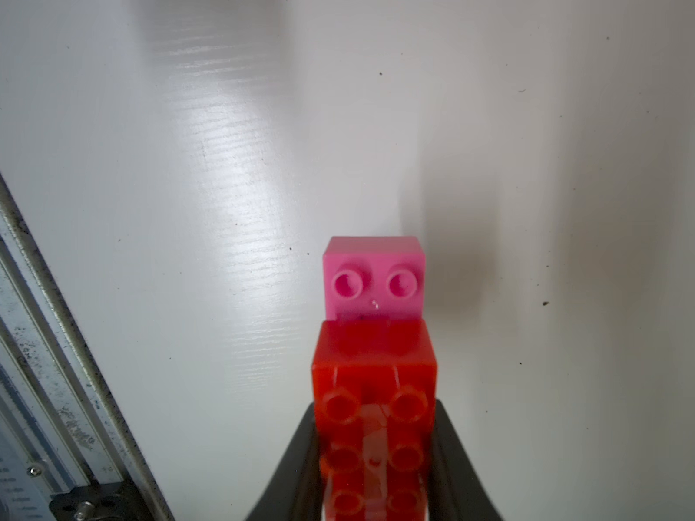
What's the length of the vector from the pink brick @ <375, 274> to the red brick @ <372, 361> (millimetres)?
23
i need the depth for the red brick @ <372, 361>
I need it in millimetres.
74
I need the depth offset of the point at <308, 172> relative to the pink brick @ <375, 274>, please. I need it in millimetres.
89
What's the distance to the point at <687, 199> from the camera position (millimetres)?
168
